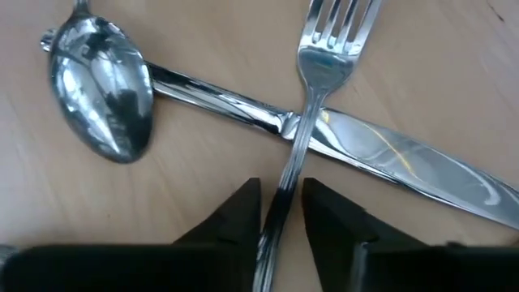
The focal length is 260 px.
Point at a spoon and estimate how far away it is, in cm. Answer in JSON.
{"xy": [102, 89], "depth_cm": 10.3}
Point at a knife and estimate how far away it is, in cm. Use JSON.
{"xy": [340, 142], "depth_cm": 10.1}
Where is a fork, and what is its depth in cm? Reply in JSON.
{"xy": [312, 96], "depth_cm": 10.2}
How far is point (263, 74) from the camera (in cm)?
10.6
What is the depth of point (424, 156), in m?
0.101
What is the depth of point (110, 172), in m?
0.106
